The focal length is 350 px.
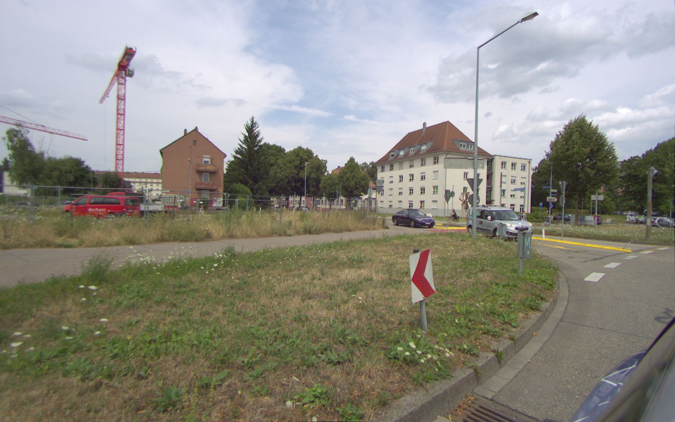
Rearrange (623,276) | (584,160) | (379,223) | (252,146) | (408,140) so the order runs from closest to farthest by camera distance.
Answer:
(623,276)
(379,223)
(584,160)
(252,146)
(408,140)

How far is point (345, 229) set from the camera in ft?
68.9

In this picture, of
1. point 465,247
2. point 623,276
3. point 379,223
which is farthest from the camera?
point 379,223

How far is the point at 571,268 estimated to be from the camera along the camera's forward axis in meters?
9.09

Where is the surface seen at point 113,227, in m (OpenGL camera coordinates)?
(-7.69, -0.67, -12.18)

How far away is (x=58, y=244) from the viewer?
10.9m

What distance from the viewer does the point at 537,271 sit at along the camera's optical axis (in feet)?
24.7

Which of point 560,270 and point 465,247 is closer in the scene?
point 560,270

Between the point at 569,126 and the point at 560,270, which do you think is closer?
the point at 560,270

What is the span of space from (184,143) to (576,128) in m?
53.5

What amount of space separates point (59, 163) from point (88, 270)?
218 ft

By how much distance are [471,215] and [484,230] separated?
5.16ft

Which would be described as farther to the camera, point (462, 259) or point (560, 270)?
point (462, 259)

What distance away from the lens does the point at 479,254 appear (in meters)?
10.0

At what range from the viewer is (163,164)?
5486 cm

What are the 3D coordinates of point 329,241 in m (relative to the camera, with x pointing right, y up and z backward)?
(-0.14, -1.43, -15.33)

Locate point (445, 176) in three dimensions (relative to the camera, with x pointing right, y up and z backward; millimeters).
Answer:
(20293, 5264, -63166)

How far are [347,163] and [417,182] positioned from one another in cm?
1457

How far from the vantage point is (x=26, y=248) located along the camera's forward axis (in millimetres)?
10355

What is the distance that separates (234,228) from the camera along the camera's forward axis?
15.2 meters

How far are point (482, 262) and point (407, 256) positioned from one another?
2046 millimetres

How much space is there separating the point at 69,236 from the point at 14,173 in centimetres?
5916

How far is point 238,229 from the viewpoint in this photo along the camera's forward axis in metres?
15.3
